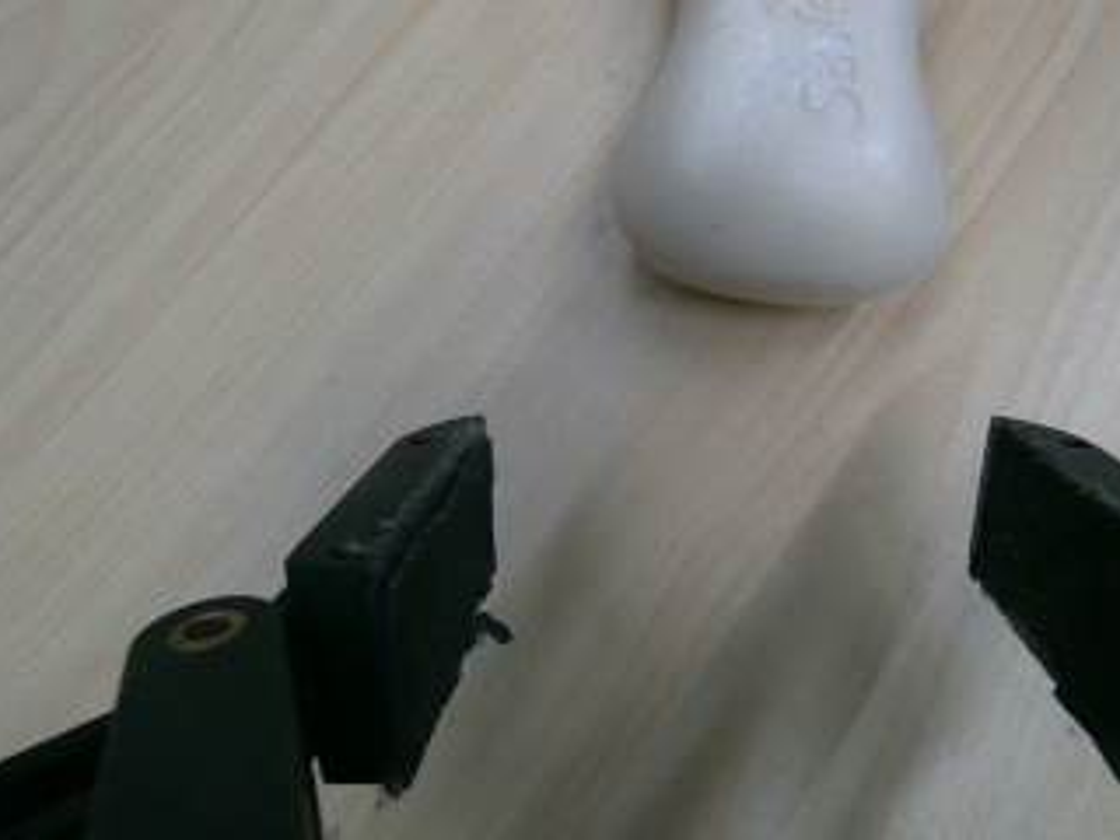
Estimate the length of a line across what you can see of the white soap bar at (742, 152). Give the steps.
Real size: about 4.8 cm
Opposite edges: (621, 152), (939, 152)
Apparent size = 939 - 621 = 318 px
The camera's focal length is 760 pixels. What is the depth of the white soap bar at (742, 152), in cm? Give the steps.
Distance from the camera = focal length * real size / apparent size = 760 * 4.8 / 318 = 11.5 cm
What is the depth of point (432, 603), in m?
0.08
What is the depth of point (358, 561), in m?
0.07
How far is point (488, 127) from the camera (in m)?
0.14
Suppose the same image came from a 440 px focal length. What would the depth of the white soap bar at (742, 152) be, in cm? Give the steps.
Distance from the camera = focal length * real size / apparent size = 440 * 4.8 / 318 = 6.6 cm
